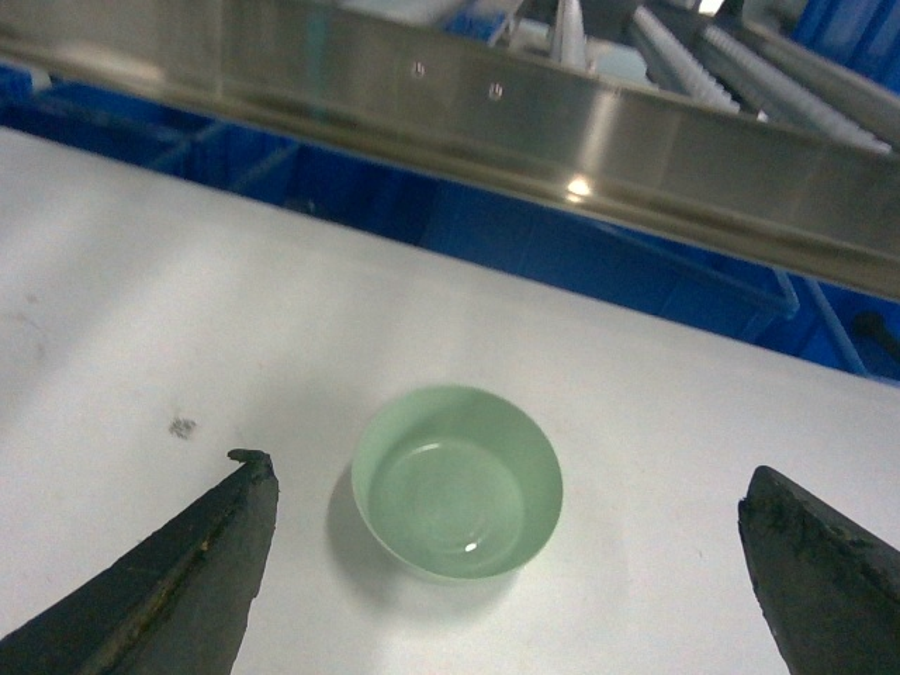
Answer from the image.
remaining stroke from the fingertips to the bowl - 18.9 centimetres
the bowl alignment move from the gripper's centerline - Left: 1.4 centimetres; down: 18.1 centimetres
